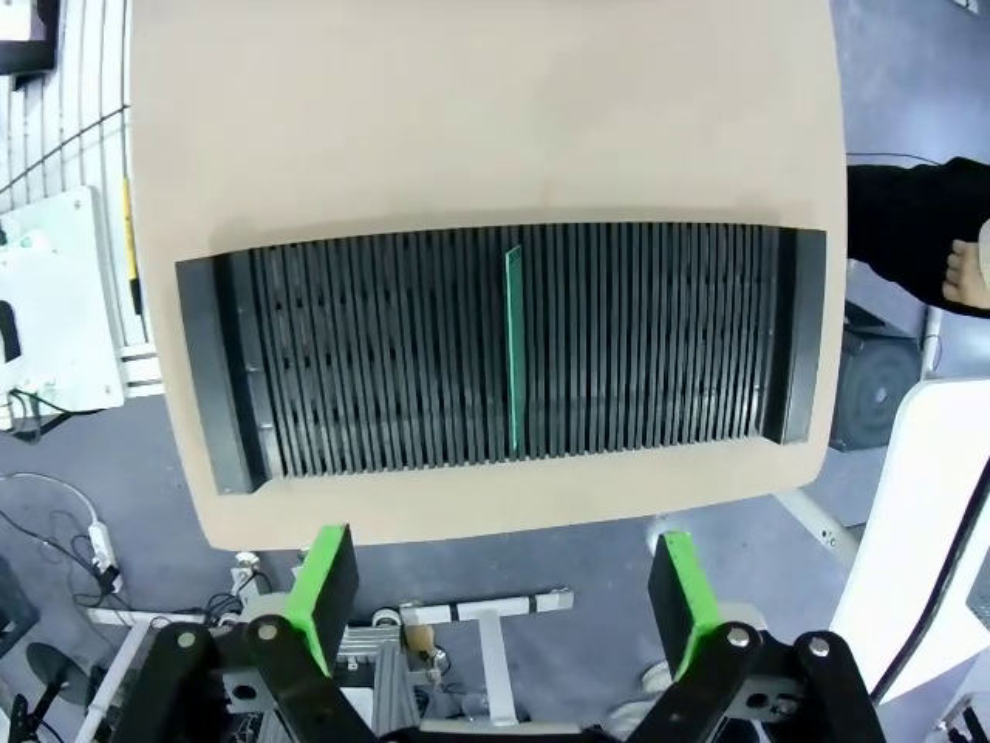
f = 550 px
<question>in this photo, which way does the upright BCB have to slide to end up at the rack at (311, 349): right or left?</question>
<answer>Left</answer>
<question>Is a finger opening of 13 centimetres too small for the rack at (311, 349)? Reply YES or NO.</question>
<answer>YES</answer>
